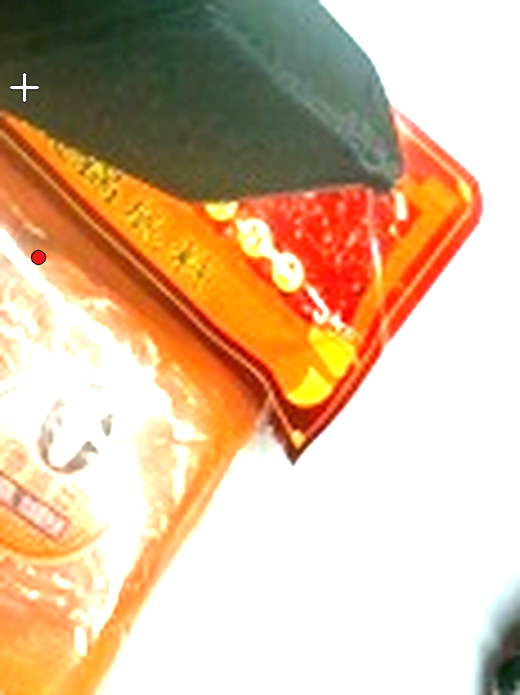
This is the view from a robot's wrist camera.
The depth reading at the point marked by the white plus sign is 8cm.
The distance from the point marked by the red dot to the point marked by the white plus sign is 10cm.
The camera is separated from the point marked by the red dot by 18cm.
